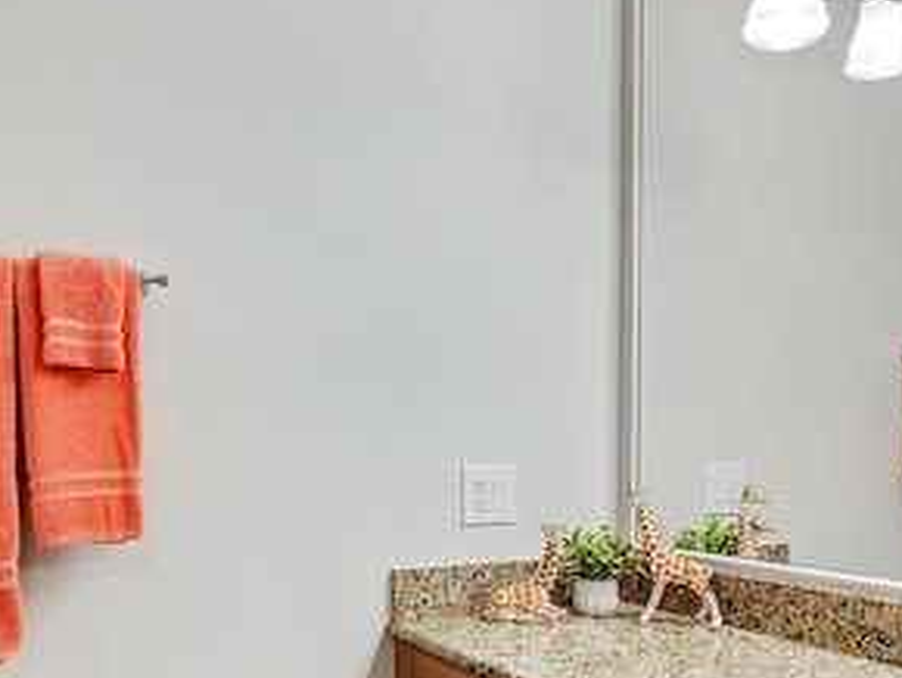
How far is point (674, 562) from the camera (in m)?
1.693
